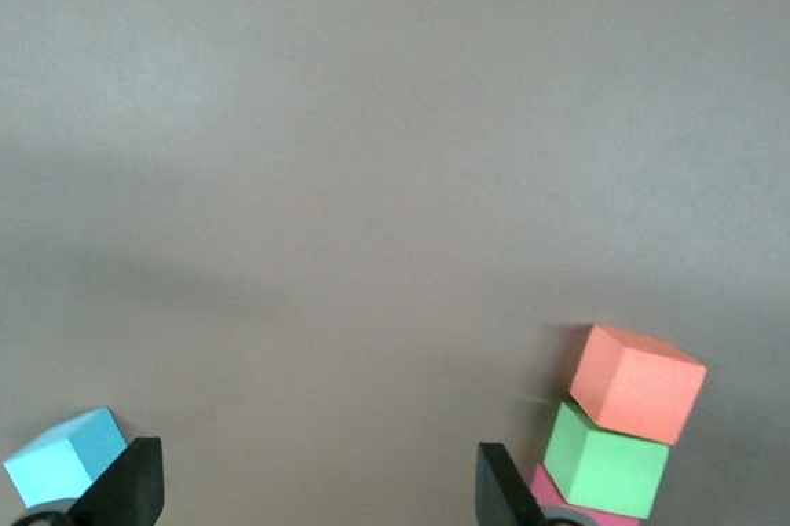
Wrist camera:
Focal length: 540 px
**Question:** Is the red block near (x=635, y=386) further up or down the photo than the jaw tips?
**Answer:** Up.

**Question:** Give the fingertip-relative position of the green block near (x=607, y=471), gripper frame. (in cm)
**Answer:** 19.4 to the right / 10.5 down / 21.2 forward

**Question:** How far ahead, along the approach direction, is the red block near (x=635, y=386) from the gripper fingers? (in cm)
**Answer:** 20.2

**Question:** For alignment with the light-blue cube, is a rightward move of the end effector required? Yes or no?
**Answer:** No.

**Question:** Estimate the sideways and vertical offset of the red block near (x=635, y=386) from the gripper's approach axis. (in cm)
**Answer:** 20.6 to the right / 3.8 down

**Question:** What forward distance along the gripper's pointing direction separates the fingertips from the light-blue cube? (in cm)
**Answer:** 24.2

